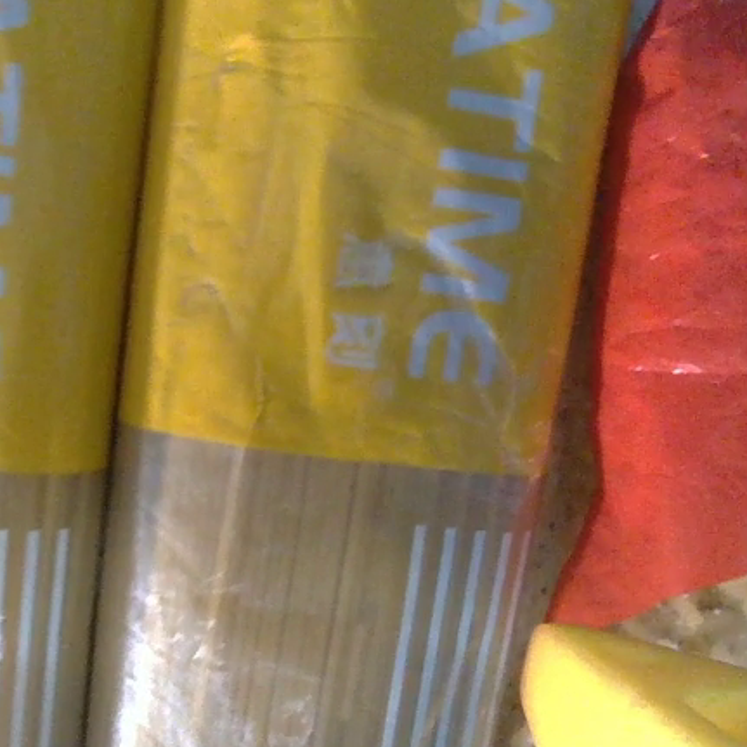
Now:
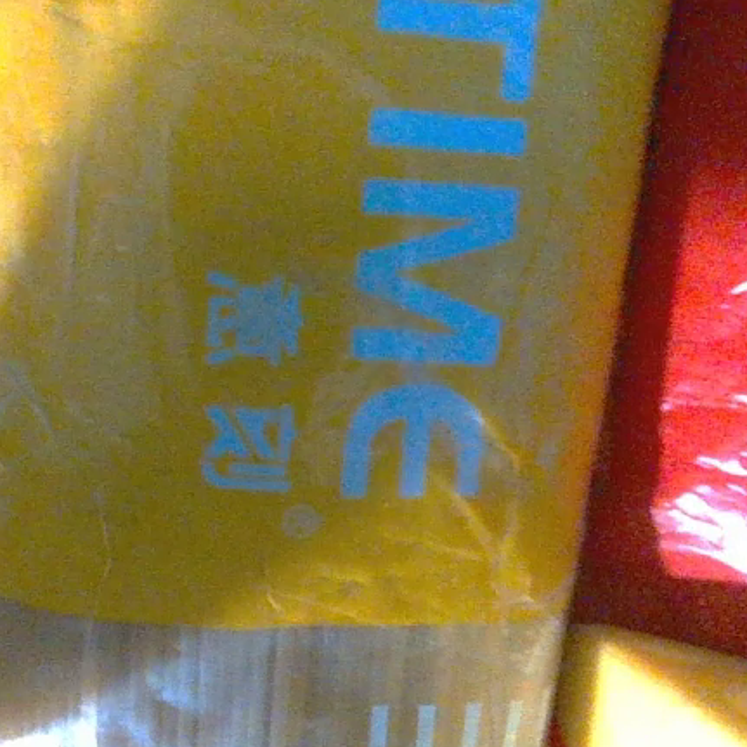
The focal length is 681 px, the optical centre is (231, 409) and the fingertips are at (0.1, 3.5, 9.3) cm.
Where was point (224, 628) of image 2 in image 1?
[326, 458]
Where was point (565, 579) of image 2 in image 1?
[541, 452]
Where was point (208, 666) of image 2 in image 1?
[313, 485]
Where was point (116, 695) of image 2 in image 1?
[251, 503]
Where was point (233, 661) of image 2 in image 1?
[329, 483]
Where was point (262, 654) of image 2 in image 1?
[349, 480]
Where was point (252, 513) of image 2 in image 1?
[352, 381]
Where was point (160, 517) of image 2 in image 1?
[295, 380]
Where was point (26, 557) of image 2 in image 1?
[202, 411]
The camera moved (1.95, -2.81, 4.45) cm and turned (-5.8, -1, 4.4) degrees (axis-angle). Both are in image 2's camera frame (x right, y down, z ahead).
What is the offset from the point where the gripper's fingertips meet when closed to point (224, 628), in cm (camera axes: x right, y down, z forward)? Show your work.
Match in image 1: (326, 458)
Lens distortion: small
Without the rotation = (326, 458) rotated by (5.8, 1, -4.4) degrees = (339, 381)
Disparity in y = 381 - 628 = -247 px
Pixels from centre = 381 - 409 = -28 px
Depth = (focal length * move down - pixels from centre * move ahead) / disparity = (681 * (-2.81) - (-28) * 4.45) / (-247) = (-1913.61 - (-124.6)) / (-247) = -1789.01 / (-247) = 7.2 cm
Right of the camera = (x - centre x) * depth / focal length = (224 - 231) * 7.2 / 681 = -0.1 cm
Down from the camera = (y - centre y) * depth / focal length = (628 - 409) * 7.2 / 681 = 2.3 cm
From the fingertips = (right, down, depth) - fingertips = (-0.1, 2.3, 7.2) - (0.1, 3.5, 9.3) = (-0.2, -1.2, -2.1) cm
If I closed now, would that point be between the fingertips? no
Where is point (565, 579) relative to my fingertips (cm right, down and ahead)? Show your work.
Match in image 1: (541, 452)
Lens distortion: small
Without the rotation = (541, 452) rotated by (5.8, 1, -4.4) degrees = (555, 359)
Disparity in y = 359 - 579 = -220 px
Pixels from centre = 359 - 409 = -50 px
Depth = (focal length * move down - pixels from centre * move ahead) / disparity = (681 * (-2.81) - (-50) * 4.45) / (-220) = (-1913.61 - (-222.5)) / (-220) = -1691.11 / (-220) = 7.7 cm
Right of the camera = (x - centre x) * depth / focal length = (565 - 231) * 7.7 / 681 = 3.8 cm
Down from the camera = (y - centre y) * depth / focal length = (579 - 409) * 7.7 / 681 = 1.9 cm
From the fingertips = (right, down, depth) - fingertips = (3.8, 1.9, 7.7) - (0.1, 3.5, 9.3) = (3.7, -1.6, -1.6) cm
If I closed now, would that point be between the fingertips? no
